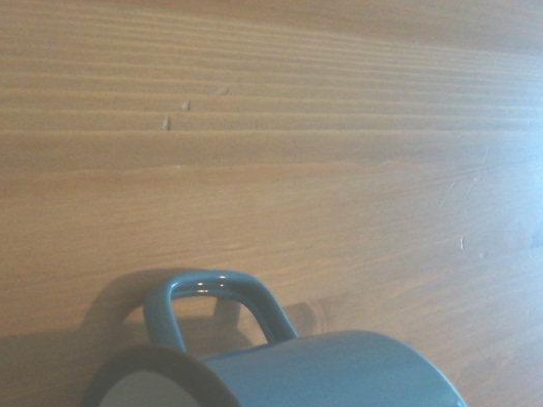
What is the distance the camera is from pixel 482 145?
310mm

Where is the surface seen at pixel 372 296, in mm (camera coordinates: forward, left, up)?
(250, -41, -38)

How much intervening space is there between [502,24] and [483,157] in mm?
79

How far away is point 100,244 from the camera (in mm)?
185

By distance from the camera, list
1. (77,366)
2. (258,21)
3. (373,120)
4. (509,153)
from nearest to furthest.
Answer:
(77,366)
(258,21)
(373,120)
(509,153)

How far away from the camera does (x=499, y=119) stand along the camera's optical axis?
1.057 feet

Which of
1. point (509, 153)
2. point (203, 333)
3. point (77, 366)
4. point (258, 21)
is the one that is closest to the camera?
point (77, 366)

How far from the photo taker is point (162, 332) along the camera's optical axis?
0.169 m

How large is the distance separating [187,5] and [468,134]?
0.516 ft

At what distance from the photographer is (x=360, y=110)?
260 millimetres

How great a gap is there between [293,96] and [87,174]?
8.8 cm

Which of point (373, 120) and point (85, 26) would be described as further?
point (373, 120)

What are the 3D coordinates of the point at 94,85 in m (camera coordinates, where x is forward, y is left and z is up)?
(0.191, 0.053, 0.036)

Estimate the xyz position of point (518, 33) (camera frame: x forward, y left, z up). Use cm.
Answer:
(34.4, -13.6, 9.4)

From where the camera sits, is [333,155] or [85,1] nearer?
[85,1]

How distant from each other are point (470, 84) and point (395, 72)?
0.056 m

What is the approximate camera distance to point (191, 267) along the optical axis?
0.202 metres

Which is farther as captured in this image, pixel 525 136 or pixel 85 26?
pixel 525 136

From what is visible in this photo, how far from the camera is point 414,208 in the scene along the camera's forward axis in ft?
0.895

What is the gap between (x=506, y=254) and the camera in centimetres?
31.0

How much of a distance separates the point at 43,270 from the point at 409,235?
0.155 metres

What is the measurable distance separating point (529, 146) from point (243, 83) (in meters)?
0.187

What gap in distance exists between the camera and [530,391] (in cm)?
30.8
